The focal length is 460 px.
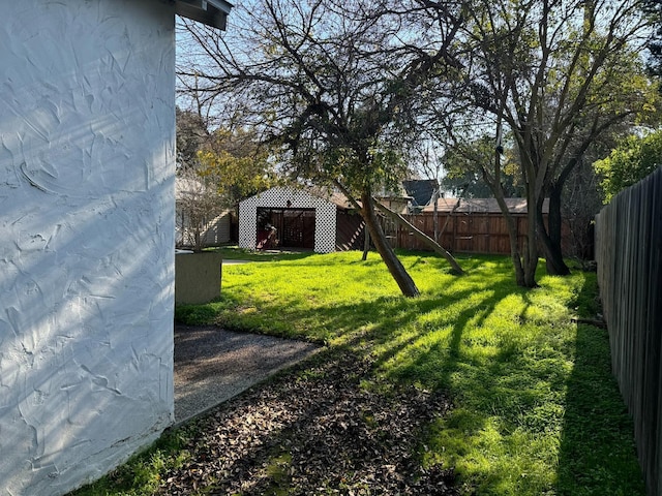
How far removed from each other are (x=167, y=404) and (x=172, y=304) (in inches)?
30.7

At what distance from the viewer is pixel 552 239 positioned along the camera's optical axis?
1280 cm

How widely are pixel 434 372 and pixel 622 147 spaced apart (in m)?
10.3

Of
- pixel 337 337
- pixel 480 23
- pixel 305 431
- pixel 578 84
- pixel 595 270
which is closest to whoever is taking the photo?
pixel 305 431

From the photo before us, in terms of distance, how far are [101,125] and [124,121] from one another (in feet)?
0.59

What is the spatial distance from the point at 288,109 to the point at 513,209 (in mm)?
17397

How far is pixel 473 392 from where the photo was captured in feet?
14.2

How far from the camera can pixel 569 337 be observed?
5.97m

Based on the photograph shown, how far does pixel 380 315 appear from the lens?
24.3ft

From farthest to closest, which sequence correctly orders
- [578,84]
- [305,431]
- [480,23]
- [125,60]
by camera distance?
[578,84] → [480,23] → [305,431] → [125,60]

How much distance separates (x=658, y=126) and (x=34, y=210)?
1300 centimetres

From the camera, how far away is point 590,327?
6.47 meters

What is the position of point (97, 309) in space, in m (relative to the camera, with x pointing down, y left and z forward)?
(0.40, 1.50, 2.98)

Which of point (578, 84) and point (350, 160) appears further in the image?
point (578, 84)

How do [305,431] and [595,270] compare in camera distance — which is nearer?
[305,431]

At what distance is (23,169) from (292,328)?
4663mm

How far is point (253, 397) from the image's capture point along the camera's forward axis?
14.1ft

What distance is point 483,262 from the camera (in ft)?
51.8

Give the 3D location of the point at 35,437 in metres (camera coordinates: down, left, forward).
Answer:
(1.09, 1.69, 2.65)

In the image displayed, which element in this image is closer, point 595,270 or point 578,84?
point 578,84

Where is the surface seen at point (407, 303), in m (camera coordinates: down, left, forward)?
(0.97, -1.33, 8.12)

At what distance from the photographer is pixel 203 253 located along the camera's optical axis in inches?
332

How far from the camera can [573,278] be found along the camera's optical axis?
11.5 metres
